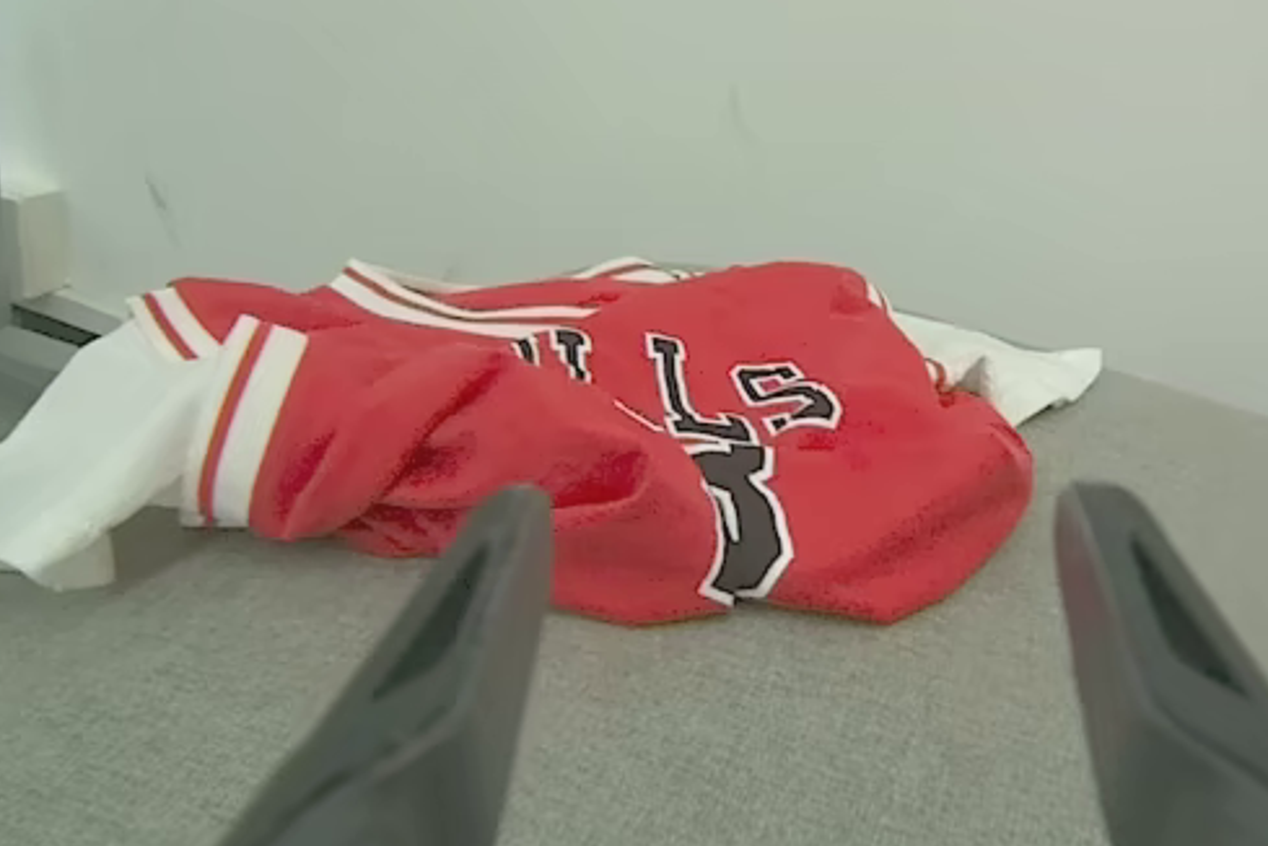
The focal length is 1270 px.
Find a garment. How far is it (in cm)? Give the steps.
Pixel: (781, 463)
Opposite edges: (14, 434), (1023, 445)
Apparent size = √((1023 - 14)² + (445 - 434)²) = 1009 px
Actual size ≈ 25.8 cm
Depth = focal length × actual size / apparent size = 1270 × 25.8 / 1009 = 32.5 cm
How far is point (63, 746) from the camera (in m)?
0.27
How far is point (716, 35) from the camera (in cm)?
74.8
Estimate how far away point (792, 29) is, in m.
0.73
